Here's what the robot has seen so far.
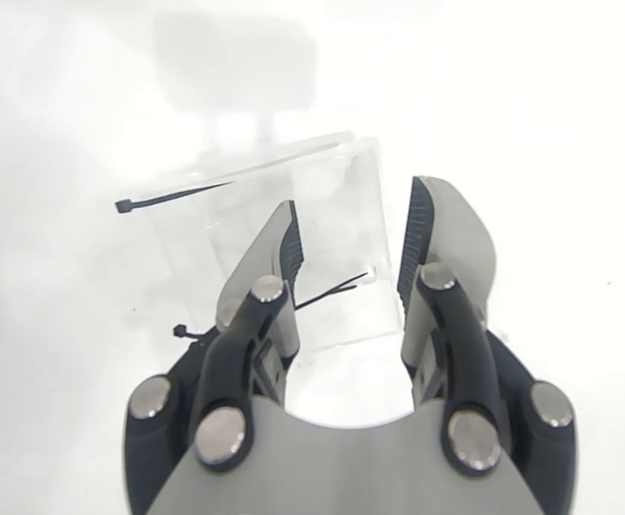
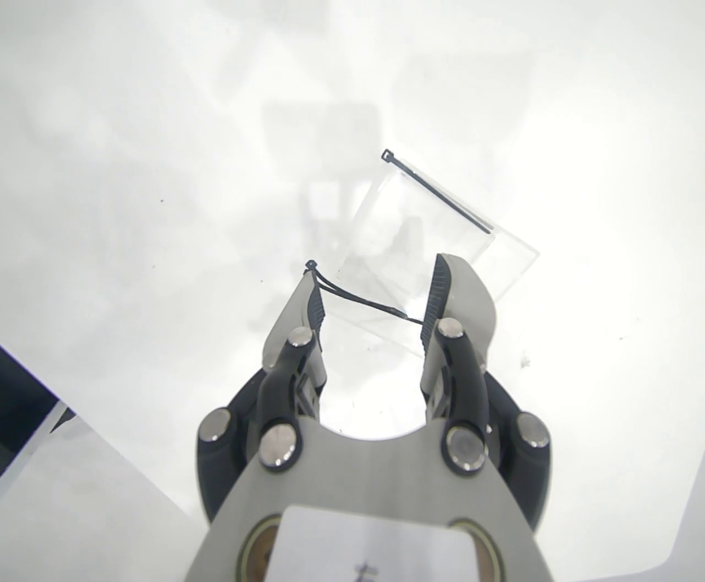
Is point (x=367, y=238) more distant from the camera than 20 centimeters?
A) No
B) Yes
A
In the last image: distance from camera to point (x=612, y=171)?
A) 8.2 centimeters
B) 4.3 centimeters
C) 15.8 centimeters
C
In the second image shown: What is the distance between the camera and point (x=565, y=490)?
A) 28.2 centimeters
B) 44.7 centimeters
A
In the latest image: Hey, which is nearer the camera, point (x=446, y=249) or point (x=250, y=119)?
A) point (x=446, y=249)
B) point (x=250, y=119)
B
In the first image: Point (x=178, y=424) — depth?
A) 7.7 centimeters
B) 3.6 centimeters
A
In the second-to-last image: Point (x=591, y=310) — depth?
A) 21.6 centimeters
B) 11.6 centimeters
A
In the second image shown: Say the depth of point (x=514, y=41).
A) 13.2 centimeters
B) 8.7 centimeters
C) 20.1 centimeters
A
